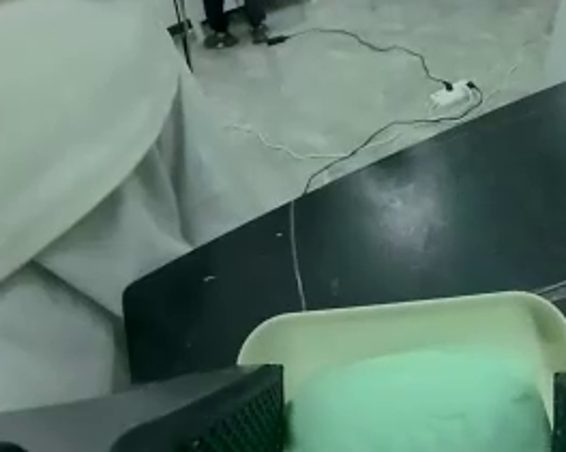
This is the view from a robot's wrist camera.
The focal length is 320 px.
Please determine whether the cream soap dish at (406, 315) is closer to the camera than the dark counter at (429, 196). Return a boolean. True
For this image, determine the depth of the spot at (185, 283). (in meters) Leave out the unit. 0.185
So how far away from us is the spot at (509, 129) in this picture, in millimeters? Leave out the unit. 160
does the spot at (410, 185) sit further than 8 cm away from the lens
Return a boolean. True
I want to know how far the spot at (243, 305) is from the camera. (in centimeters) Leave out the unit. 16.1
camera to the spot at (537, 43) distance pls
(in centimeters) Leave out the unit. 126.9
